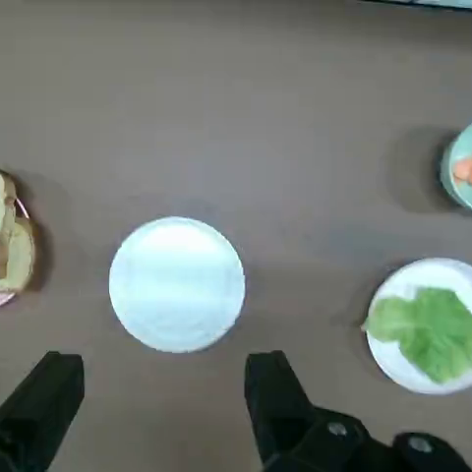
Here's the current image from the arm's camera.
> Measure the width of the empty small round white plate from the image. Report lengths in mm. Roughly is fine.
About 188 mm
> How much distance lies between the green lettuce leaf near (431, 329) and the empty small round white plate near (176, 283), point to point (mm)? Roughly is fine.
About 354 mm
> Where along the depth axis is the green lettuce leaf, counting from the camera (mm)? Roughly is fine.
About 515 mm
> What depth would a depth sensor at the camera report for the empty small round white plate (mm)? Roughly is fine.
About 532 mm
